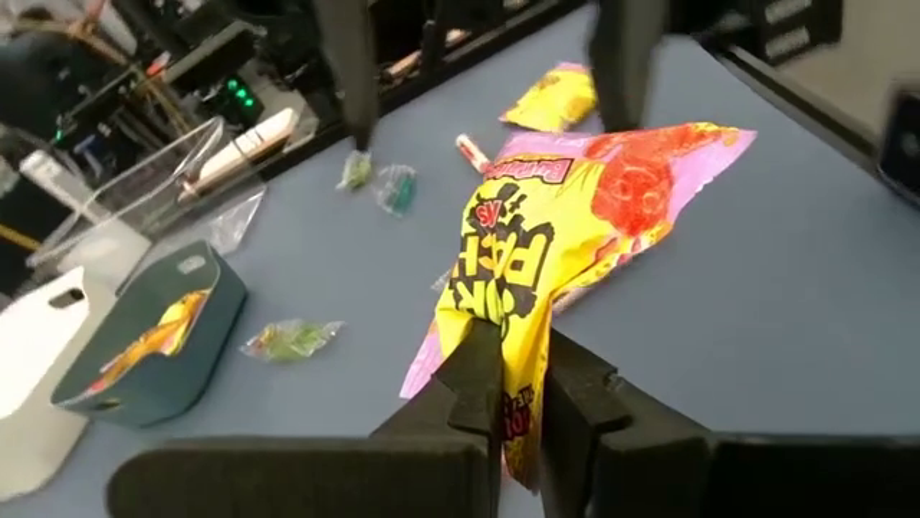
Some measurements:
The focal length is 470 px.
In the end effector frame, what up/down move lines me up with the yellow packet at pixel (557, 101) (centimetres)? Count down as positive.
-5.1
How far off is the teal bin at pixel (158, 389) from whoever took this picture (centimetres)?
33.0
Forward distance along the tool axis, fingertips to the yellow packet at pixel (557, 101) (centimetres)?
31.3
sideways move needed to align with the teal bin at pixel (158, 389) (centimetres)? Count left as positive.
22.8
How far is the yellow packet at pixel (557, 101) laterally from where the fingertips are (centimetres)? Positive means left.
-6.6
